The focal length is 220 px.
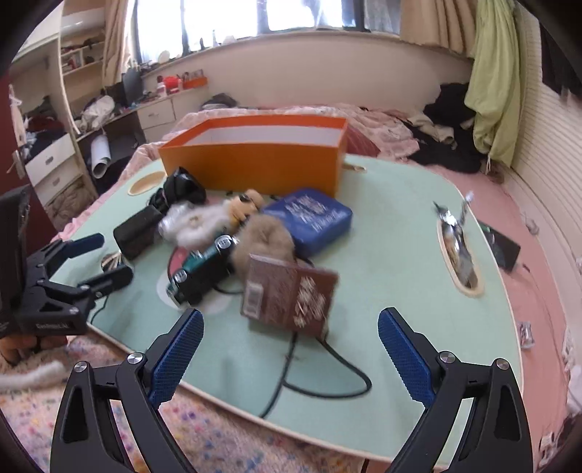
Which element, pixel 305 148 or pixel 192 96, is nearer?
pixel 305 148

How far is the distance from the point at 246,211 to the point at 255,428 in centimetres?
17.0

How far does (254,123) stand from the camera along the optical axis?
1.039 feet

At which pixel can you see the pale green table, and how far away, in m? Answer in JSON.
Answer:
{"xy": [400, 237], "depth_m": 0.204}

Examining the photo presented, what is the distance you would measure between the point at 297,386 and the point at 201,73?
6.043 feet

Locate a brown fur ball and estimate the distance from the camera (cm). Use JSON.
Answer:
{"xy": [264, 237], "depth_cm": 16.5}

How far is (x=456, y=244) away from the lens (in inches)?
6.99

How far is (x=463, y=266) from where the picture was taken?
0.514 ft

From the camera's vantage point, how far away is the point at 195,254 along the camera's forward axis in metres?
0.161

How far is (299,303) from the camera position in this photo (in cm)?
13.0

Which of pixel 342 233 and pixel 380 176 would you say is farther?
pixel 380 176

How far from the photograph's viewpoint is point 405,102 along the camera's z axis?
1.026 meters

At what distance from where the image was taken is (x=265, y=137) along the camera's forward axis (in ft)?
1.064

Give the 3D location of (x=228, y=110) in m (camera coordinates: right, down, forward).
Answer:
(-0.288, -0.642, 0.881)

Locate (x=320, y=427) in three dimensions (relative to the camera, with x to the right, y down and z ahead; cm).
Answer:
(1.7, 10.2, 9.8)

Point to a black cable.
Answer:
[314,393]

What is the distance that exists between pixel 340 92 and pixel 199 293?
4.744 feet

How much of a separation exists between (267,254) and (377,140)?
817 millimetres

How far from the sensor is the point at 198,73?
3.864 feet

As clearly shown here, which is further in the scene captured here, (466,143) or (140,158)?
(466,143)

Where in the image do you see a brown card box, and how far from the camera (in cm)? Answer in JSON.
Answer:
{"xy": [291, 297], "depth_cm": 13.1}

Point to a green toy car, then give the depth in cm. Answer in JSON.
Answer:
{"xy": [204, 269], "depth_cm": 15.5}
